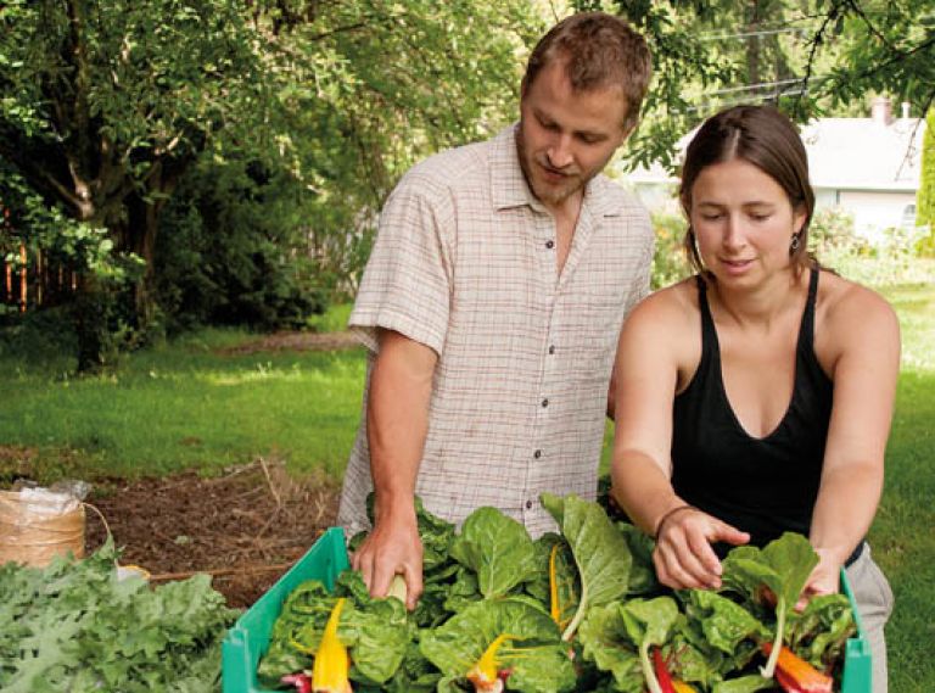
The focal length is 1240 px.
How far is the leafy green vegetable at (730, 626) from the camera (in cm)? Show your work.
Edges: (690, 591), (761, 637)
True size ≈ 11.3 cm
Size in the image = sqrt((761 - 690)^2 + (637 - 591)^2) = 85 px
Depth = focal length * true size / size in the image = 1240 * 11.3 / 85 = 164.8 cm
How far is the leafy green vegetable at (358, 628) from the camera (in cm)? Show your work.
Edges: (272, 628), (414, 628)
True size ≈ 20.0 cm
Size in the image = 414 - 272 = 142 px
Depth = focal length * true size / size in the image = 1240 * 20.0 / 142 = 174.6 cm
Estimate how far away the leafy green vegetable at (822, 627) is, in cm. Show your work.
Edges: (824, 595), (824, 671)
True size ≈ 10.0 cm
Size in the image = 671 - 595 = 76 px
Depth = focal length * true size / size in the image = 1240 * 10.0 / 76 = 163.2 cm
